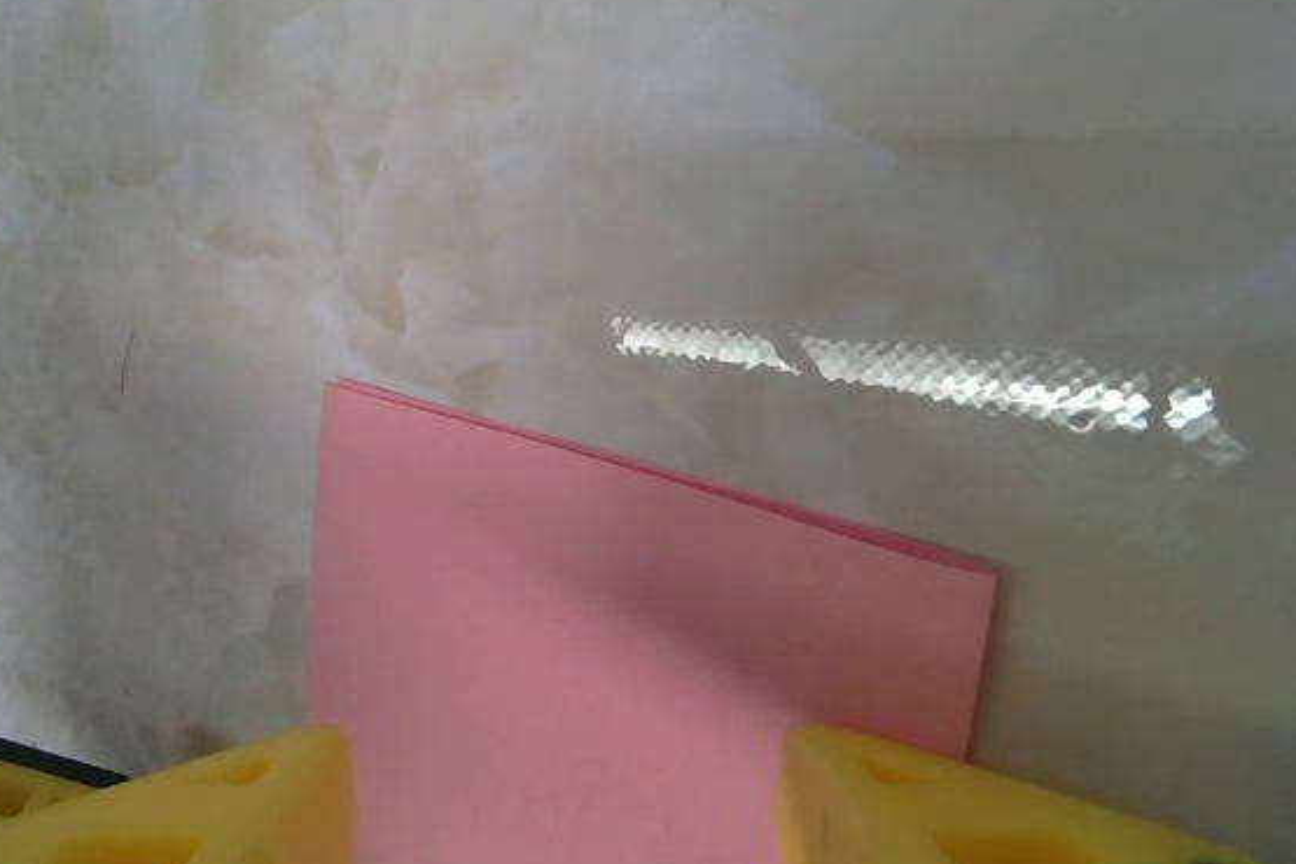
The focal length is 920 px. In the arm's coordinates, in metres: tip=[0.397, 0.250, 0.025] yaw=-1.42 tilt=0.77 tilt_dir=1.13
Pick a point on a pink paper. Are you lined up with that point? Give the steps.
Pink paper: at (575, 640)
Where the gripper would land if lowered vertically: (647, 728)
Error right in the picture ≈ -0.010 m
Error up in the picture ≈ 0.009 m
Picture right, in the arm's axes = (cos(yaw), sin(yaw)) = (cos(-1.42), sin(-1.42)) = (0.150, -0.989)
Picture up, in the arm's axes = (-sin(yaw), cos(yaw)) = (0.989, 0.150)
Move = error right × picture right + error up × picture up = -0.010 × (0.150, -0.989) + 0.009 × (0.989, 0.150) = (0.007, 0.011) m
Goal = tip + move = (0.397, 0.250) + (0.007, 0.011) = (0.404, 0.261) m
Distance to move = √(0.007² + 0.011²) = 0.013 m
Lined up (within 0.02 m)? 0.013 < 0.02, so yes
